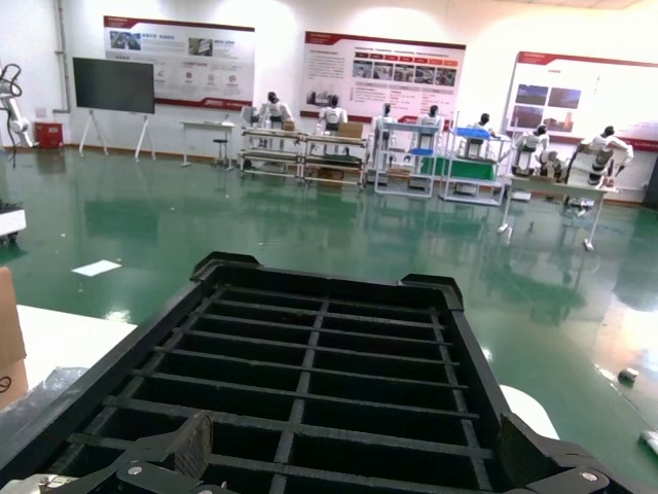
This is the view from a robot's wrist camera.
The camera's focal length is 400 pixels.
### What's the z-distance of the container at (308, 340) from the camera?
0.453m

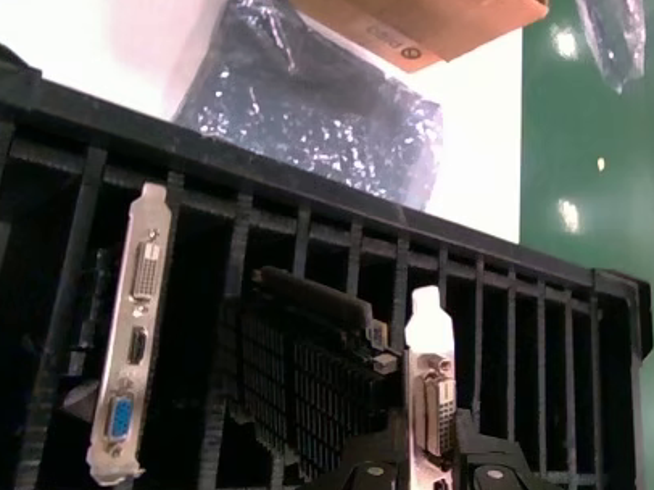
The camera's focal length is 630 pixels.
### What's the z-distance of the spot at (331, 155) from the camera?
0.519m

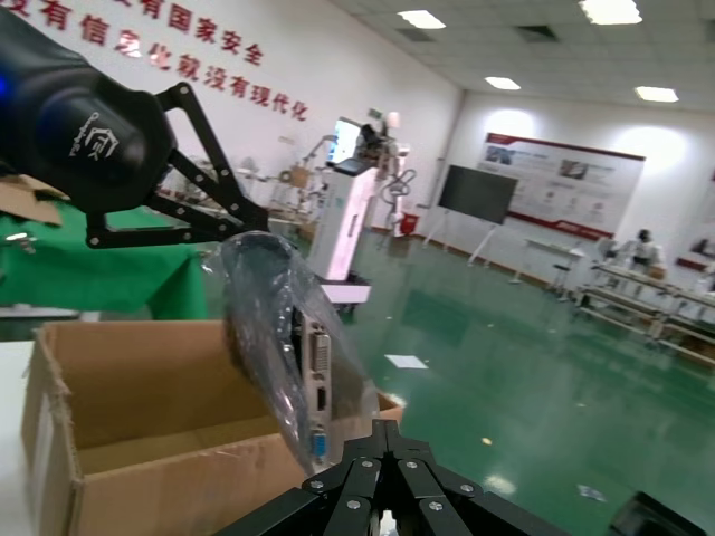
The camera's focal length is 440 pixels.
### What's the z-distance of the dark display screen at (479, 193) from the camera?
7.011m

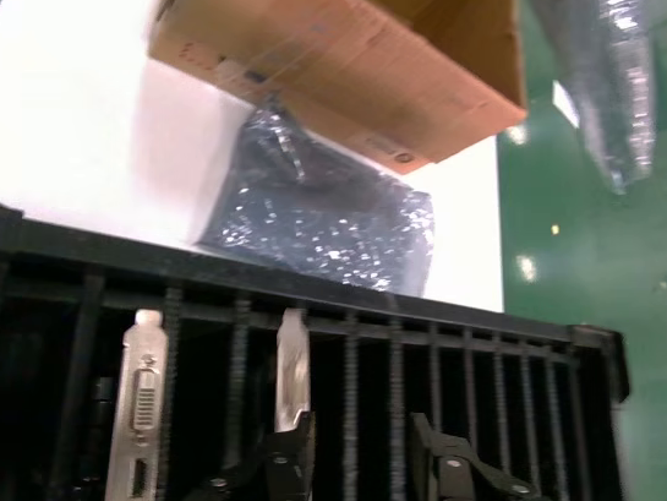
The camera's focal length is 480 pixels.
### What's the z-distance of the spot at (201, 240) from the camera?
0.400m

